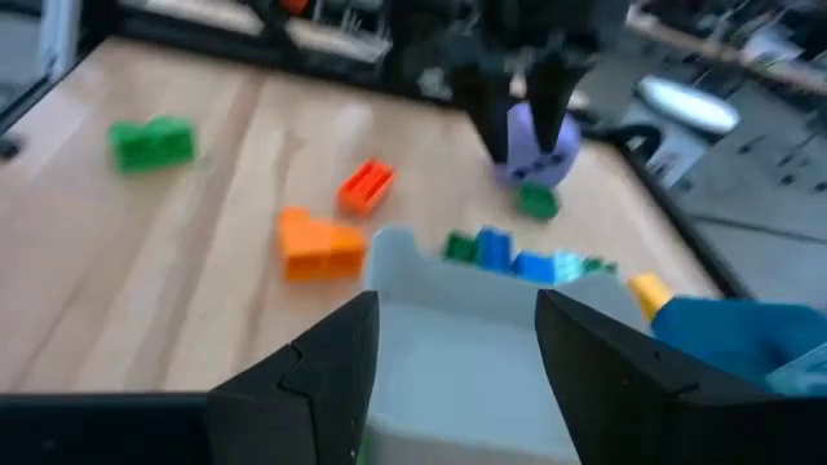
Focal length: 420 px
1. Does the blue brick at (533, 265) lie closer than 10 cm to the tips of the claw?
No
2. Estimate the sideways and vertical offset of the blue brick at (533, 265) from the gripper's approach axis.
Right 9.3 cm and down 10.0 cm
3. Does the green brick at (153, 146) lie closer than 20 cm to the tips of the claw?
No
